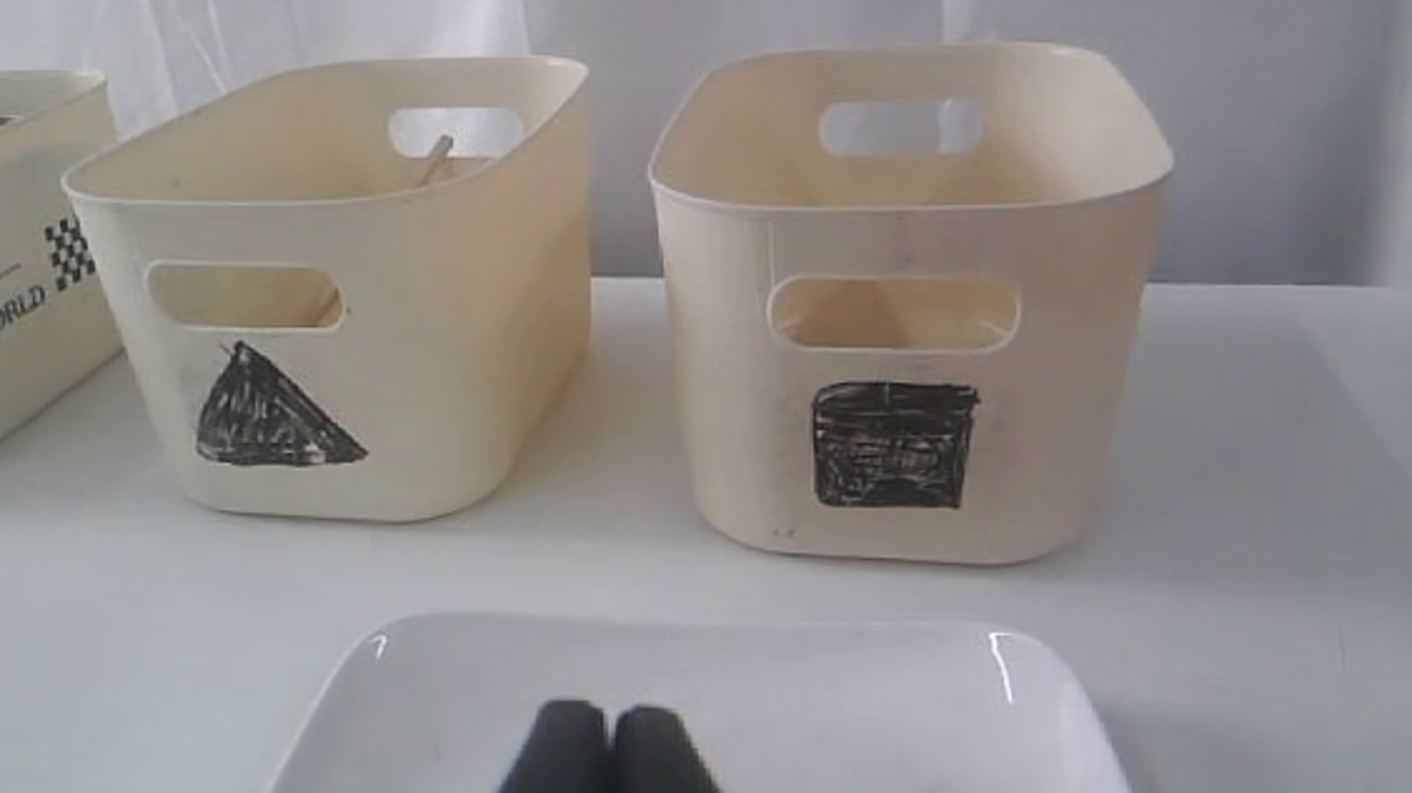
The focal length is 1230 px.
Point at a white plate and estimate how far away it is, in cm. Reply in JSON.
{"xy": [925, 771], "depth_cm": 36.1}
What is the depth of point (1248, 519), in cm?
46.6
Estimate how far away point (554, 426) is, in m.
0.586
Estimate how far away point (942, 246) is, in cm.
37.1
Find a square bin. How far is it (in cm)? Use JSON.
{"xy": [902, 326], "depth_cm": 45.6}
